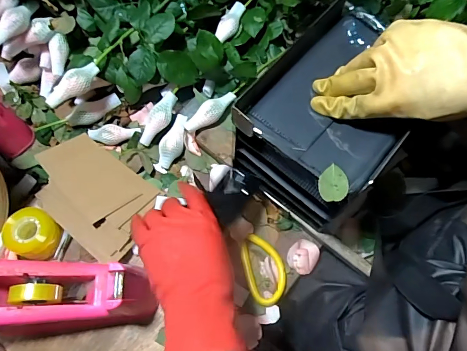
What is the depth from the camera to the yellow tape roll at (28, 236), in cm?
47.8
